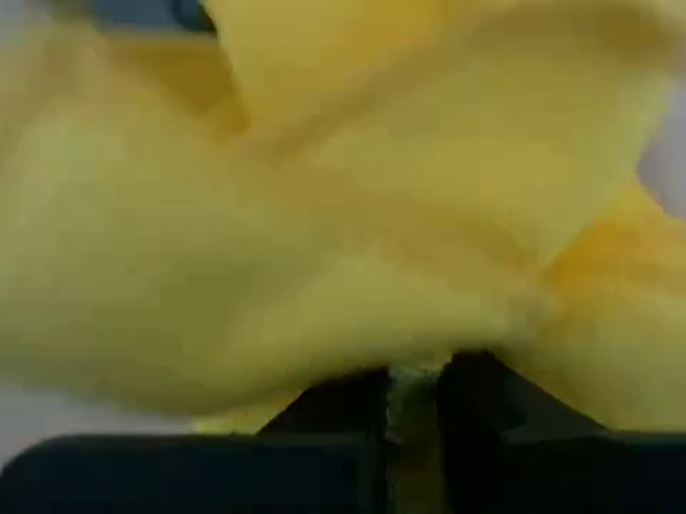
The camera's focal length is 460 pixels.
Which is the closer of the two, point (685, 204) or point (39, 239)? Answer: point (39, 239)
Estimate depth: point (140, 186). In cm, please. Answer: 8.0 cm or so.
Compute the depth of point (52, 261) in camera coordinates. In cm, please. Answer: That's 8.5 cm.
